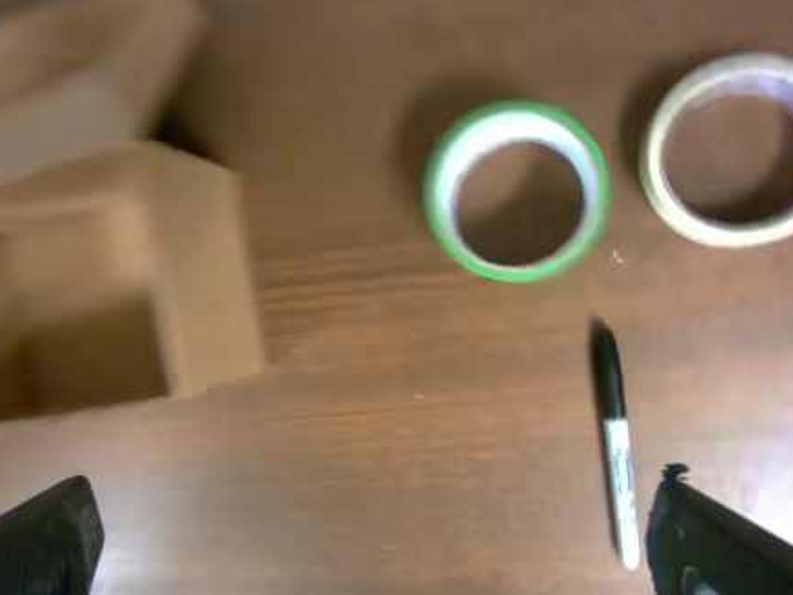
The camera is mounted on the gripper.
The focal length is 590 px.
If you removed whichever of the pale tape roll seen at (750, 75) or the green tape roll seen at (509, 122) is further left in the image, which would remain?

the pale tape roll

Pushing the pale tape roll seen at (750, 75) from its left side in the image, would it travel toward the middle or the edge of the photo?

the edge

